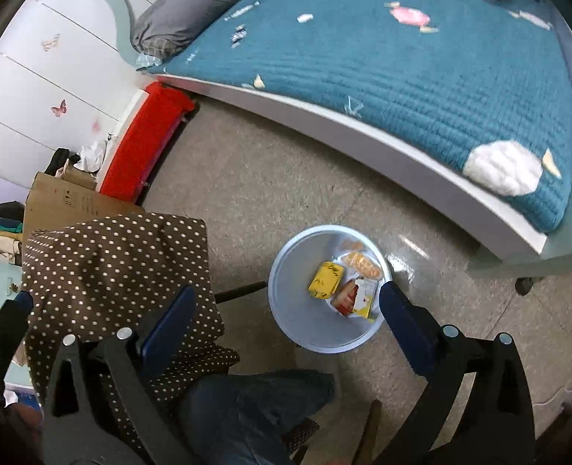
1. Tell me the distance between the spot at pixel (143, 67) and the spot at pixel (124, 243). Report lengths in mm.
1512 millimetres
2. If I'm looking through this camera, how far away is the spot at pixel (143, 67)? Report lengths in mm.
966 millimetres
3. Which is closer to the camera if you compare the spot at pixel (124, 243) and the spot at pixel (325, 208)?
the spot at pixel (124, 243)
